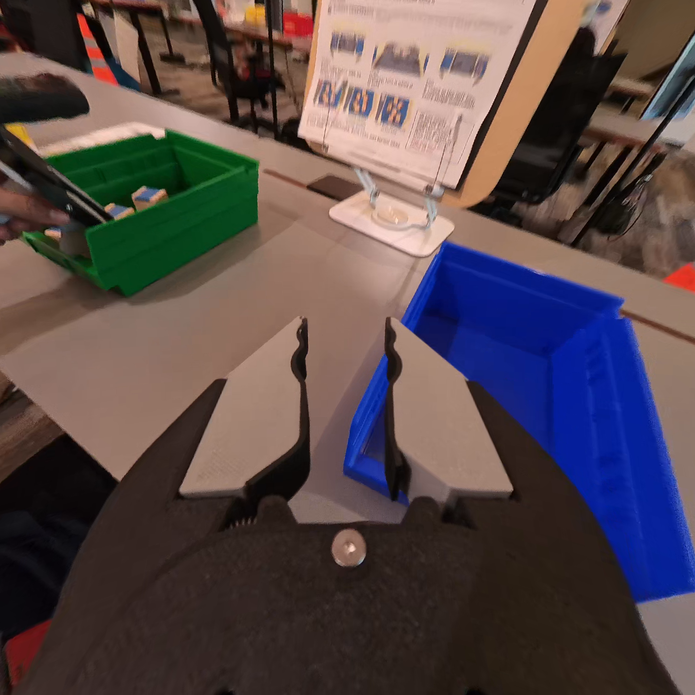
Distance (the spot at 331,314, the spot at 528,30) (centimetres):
38
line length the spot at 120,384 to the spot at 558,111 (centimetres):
205
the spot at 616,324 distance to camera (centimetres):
31
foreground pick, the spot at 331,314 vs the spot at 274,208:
spot at 331,314
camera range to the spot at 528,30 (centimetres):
32
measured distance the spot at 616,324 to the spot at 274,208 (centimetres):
57
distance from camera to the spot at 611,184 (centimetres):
301
